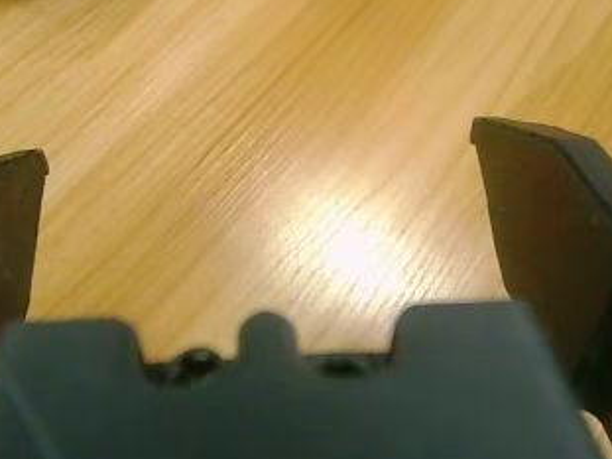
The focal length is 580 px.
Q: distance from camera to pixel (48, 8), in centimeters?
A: 24.8
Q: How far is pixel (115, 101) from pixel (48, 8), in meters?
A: 0.054
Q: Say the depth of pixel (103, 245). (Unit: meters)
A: 0.231
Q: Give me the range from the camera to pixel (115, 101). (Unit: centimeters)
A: 24.7
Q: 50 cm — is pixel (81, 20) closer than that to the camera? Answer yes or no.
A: Yes.
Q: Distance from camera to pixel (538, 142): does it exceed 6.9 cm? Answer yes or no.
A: Yes.
